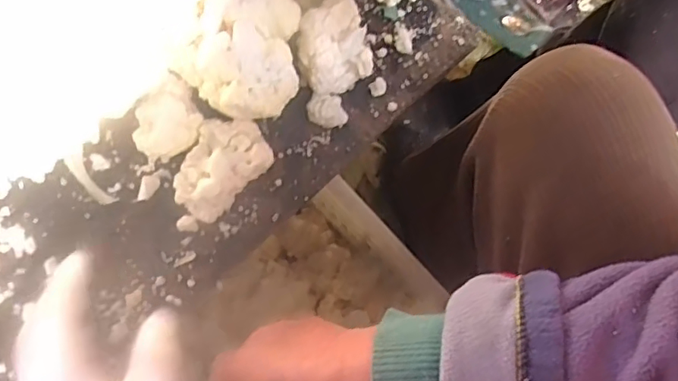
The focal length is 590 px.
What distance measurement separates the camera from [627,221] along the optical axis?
344mm

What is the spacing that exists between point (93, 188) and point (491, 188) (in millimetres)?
288

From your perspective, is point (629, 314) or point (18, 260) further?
point (18, 260)

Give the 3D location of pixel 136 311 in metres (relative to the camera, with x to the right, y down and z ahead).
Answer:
(-0.148, 0.088, 0.429)

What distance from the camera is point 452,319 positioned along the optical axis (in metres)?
0.31

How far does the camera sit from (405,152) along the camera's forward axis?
801mm

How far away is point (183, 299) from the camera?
43.5 cm

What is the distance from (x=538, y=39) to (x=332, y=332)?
204 millimetres

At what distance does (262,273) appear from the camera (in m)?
0.68

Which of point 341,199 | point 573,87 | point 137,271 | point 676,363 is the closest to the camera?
point 676,363

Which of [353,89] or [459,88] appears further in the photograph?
[459,88]

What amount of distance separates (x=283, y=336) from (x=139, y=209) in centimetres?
15.8

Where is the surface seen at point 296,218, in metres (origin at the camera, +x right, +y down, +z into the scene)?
(-0.051, 0.034, 0.716)

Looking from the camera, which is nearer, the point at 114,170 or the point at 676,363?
the point at 676,363

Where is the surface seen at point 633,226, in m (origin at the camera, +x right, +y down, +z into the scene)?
(0.173, 0.021, 0.346)

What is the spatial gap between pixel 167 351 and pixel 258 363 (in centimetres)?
6.4

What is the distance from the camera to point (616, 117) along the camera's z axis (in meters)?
0.34

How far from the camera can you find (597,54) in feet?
1.16

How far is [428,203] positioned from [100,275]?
48.0cm

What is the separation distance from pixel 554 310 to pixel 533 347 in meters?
0.02

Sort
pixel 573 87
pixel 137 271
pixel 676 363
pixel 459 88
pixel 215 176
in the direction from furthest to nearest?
pixel 459 88 > pixel 137 271 > pixel 215 176 > pixel 573 87 > pixel 676 363

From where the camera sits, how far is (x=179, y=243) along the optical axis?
440mm

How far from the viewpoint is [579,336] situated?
0.29 metres
